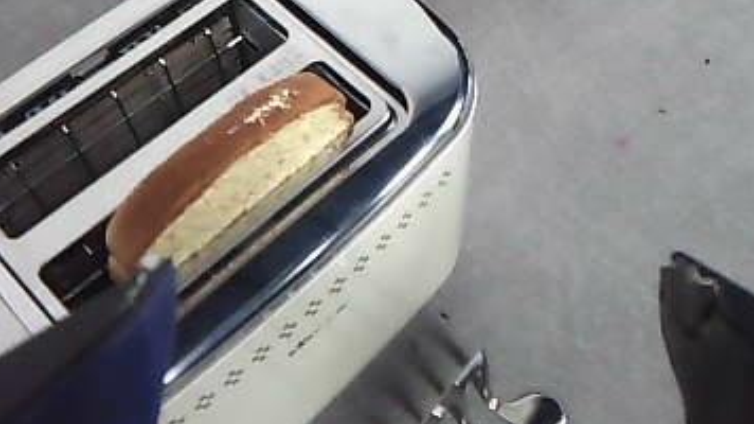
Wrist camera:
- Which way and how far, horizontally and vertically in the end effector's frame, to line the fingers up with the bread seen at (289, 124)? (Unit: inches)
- In the gripper's frame, pointing the fingers straight at the bread seen at (289, 124) calls for a shift of 1.9 inches left and 2.3 inches down.
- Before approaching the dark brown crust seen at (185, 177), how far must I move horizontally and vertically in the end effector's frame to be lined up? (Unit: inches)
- It's 3.1 inches left and 2.7 inches down in the gripper's frame.
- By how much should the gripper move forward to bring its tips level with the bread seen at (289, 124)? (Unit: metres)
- 0.204 metres along the approach axis.
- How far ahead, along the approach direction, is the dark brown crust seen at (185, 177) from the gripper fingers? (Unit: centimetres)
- About 18.1 centimetres along the axis.
